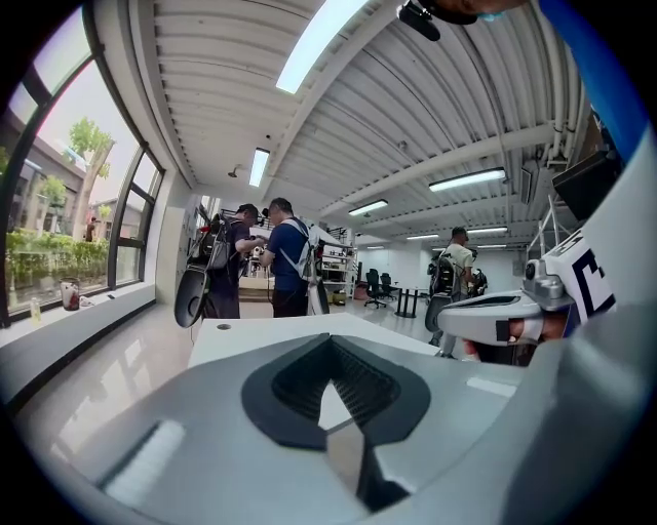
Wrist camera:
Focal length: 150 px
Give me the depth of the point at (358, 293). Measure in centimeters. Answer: 523.6 cm
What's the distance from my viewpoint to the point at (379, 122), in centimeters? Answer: 153.3 cm
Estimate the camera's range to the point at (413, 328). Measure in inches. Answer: 110.0 in
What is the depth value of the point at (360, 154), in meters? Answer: 2.217 m
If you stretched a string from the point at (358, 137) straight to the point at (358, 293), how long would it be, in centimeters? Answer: 451.6 cm
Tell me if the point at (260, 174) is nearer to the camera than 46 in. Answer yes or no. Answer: no
